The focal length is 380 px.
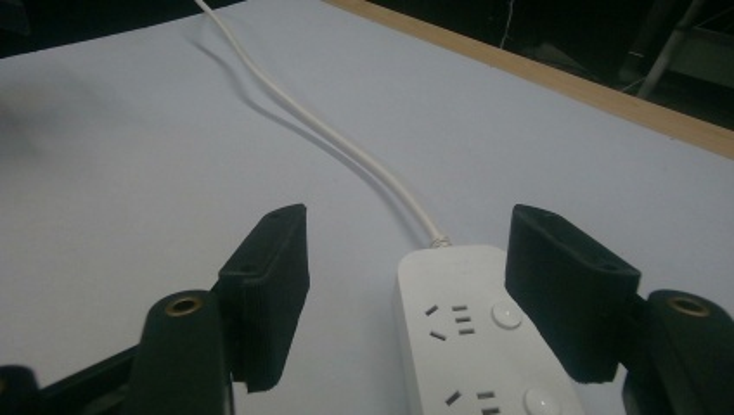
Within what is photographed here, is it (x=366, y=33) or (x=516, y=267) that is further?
(x=366, y=33)

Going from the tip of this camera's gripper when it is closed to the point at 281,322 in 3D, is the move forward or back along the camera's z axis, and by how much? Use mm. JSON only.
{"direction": "back", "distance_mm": 37}

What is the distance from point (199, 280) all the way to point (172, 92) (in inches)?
10.02

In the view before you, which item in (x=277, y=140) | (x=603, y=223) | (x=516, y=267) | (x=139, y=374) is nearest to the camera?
(x=139, y=374)

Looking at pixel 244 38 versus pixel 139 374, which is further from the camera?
pixel 244 38

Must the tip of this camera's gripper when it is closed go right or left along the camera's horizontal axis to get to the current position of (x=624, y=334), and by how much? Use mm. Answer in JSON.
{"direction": "right", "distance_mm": 39}

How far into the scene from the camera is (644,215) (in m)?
0.278

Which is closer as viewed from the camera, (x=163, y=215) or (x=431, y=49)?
(x=163, y=215)

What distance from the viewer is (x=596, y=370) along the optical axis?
73mm

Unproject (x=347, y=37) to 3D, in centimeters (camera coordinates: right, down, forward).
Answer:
(-2.6, -23.0, 50.8)

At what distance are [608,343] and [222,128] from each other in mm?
346

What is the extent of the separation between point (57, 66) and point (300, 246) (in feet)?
1.682

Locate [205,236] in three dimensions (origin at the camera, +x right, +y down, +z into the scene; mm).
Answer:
(-111, 20, 259)

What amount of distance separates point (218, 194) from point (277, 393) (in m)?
0.159

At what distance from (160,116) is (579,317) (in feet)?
1.291

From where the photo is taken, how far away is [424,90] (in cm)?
40.6

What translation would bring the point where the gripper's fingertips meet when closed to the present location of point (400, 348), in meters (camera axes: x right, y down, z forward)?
(0.009, 0.067, 0.084)

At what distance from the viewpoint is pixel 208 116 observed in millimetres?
364

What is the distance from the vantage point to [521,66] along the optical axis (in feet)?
1.492

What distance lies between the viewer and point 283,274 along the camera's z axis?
76mm

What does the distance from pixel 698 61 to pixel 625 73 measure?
0.868 feet

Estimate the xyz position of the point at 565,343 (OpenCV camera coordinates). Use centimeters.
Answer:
(4.2, 2.9, 7.8)

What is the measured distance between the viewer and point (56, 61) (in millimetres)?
441

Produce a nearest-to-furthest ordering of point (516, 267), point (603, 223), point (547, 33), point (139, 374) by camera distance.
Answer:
1. point (139, 374)
2. point (516, 267)
3. point (603, 223)
4. point (547, 33)

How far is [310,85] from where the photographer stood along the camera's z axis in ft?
1.347

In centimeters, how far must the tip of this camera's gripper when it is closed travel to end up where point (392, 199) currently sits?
17.5

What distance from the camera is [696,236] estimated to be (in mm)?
265
